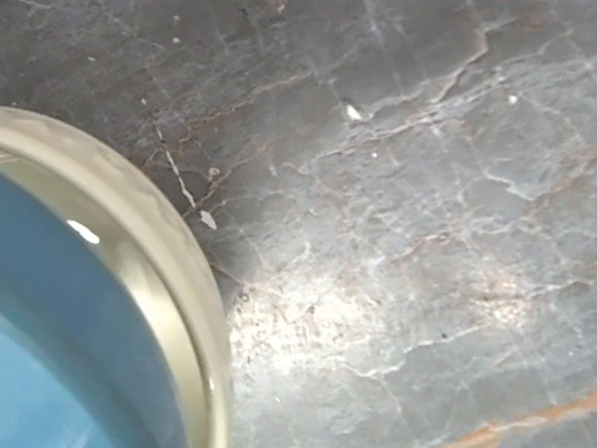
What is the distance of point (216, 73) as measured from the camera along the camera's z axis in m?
0.162

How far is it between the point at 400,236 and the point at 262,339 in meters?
0.049

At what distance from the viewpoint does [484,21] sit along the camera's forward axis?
6.19 inches

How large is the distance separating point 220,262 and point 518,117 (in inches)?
3.36

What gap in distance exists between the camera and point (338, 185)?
172 millimetres

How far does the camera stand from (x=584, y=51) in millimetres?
159

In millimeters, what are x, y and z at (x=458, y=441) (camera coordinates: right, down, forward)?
(42, 56, 196)

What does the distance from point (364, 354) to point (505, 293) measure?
0.040 metres

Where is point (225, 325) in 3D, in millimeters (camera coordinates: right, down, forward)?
(-22, 27, 181)

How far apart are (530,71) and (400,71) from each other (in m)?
0.030

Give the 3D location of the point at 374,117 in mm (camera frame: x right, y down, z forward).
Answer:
(18, -26, 166)

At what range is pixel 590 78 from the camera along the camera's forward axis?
161 millimetres

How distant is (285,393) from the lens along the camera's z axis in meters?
0.194

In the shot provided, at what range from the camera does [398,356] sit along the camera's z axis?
188mm

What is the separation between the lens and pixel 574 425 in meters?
0.193

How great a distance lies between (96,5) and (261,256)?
80mm

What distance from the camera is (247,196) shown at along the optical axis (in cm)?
17.4
